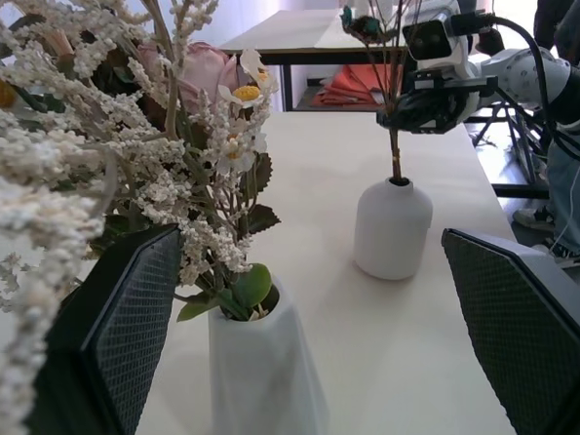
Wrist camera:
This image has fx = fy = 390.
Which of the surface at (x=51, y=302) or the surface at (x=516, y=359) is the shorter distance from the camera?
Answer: the surface at (x=51, y=302)
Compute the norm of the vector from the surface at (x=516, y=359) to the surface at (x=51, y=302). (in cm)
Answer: approximately 7.6 centimetres
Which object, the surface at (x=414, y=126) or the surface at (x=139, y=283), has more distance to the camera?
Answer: the surface at (x=414, y=126)
